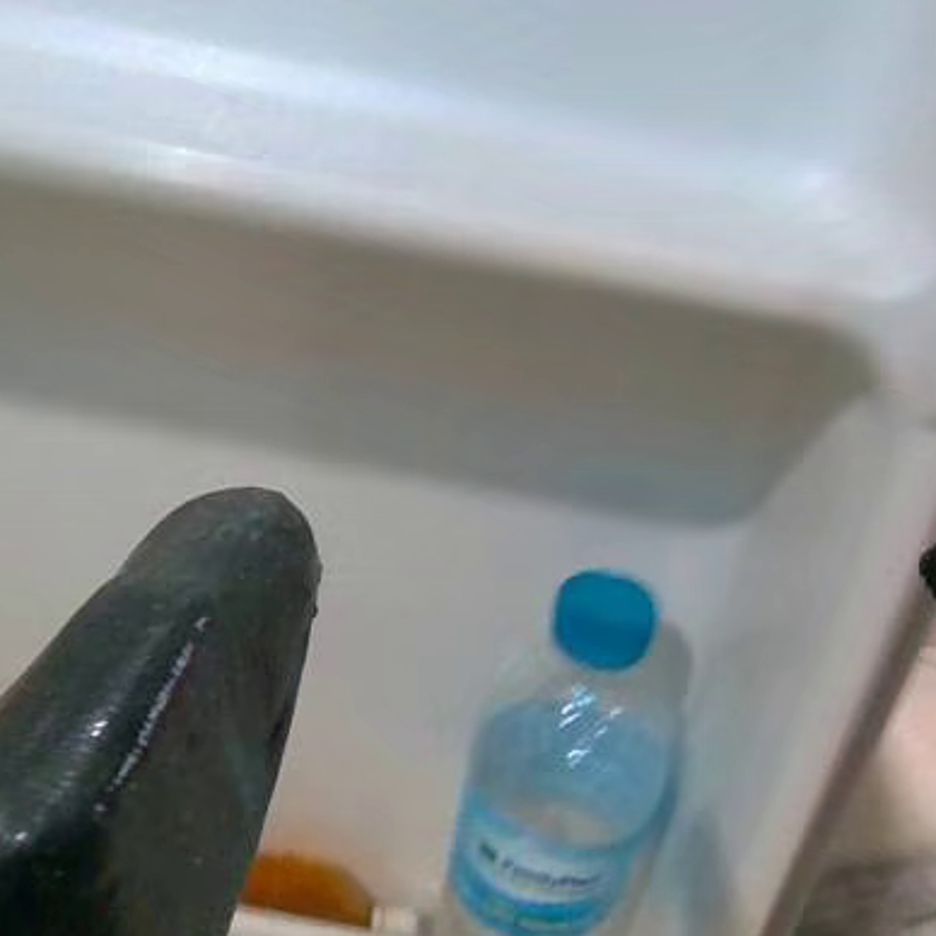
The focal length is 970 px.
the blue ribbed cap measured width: 2.8 cm
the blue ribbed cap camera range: 26.4 cm
